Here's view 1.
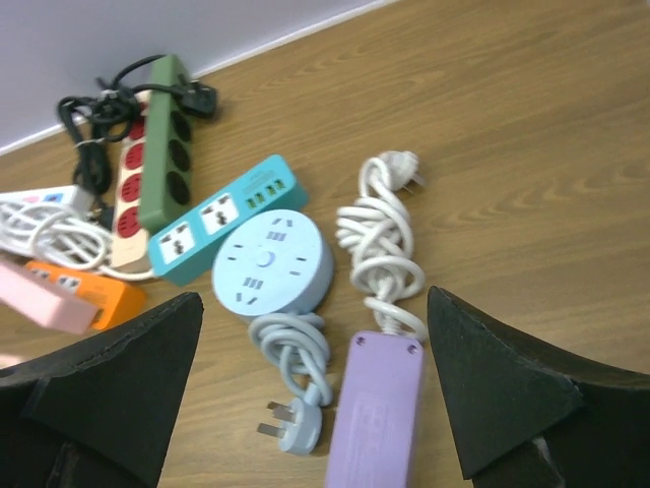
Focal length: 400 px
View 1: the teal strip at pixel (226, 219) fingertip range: 23.9 cm.
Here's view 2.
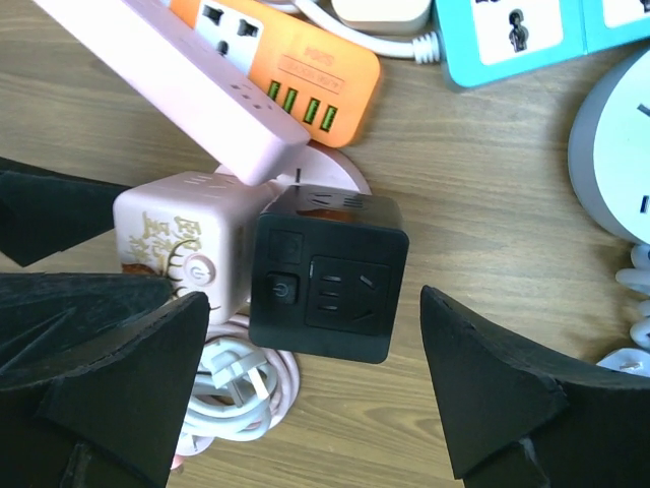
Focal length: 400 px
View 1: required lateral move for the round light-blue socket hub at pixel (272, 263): Left.
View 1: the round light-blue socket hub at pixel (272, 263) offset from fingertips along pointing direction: 11.7 cm.
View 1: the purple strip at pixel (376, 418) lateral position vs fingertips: 3.7 cm to the right.
